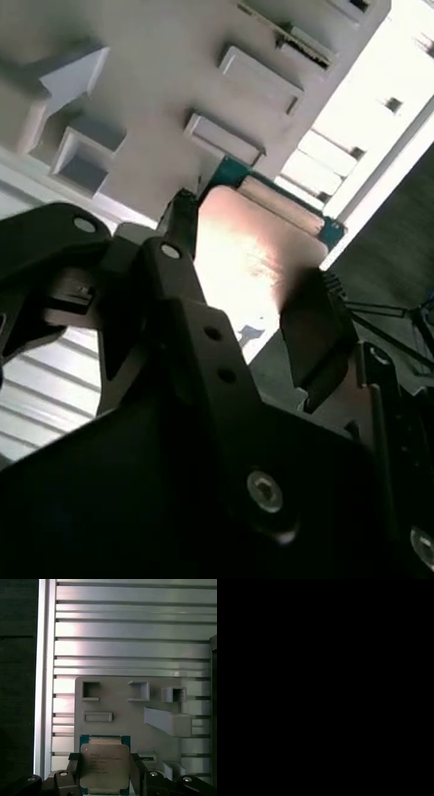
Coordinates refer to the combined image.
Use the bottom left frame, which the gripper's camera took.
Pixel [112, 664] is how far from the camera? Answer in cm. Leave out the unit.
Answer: 37.8
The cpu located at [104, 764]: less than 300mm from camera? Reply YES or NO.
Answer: YES
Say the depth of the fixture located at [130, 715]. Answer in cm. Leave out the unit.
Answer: 36.9
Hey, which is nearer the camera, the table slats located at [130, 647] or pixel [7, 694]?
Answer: table slats located at [130, 647]
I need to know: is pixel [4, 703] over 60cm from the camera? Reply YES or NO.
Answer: YES
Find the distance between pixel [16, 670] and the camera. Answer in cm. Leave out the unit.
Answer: 116.2
